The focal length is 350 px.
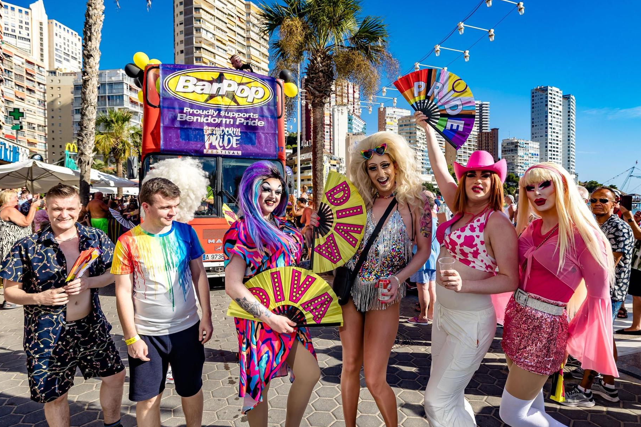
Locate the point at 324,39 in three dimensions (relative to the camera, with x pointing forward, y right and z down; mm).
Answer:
(10916, 119, -5381)

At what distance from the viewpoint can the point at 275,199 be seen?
2135mm

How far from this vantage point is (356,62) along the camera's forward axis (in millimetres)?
11106

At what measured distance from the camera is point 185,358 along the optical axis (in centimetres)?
224

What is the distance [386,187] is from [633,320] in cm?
498

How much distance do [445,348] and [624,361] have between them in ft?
11.0

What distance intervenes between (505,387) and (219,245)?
563cm

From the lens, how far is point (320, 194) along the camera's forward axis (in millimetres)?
10631

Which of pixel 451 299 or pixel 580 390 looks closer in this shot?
pixel 451 299

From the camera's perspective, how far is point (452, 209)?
2.29 meters

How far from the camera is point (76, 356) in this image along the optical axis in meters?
2.38

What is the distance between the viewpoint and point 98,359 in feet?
7.92

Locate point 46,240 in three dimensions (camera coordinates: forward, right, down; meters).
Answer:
(2.32, -1.77, 0.18)

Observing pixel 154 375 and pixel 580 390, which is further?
pixel 580 390

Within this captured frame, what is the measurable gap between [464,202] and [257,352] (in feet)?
5.08

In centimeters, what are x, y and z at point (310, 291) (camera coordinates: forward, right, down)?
(206, -6, 45)

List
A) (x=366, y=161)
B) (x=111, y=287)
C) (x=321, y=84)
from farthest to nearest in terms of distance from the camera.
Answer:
(x=321, y=84) → (x=111, y=287) → (x=366, y=161)

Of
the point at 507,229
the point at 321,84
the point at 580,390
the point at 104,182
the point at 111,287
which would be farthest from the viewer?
the point at 104,182

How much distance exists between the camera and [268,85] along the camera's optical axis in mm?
6795

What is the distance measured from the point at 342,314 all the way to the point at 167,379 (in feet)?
7.94

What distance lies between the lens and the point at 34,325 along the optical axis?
2257 mm

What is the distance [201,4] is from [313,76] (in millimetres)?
76919

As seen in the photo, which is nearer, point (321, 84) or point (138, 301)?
point (138, 301)
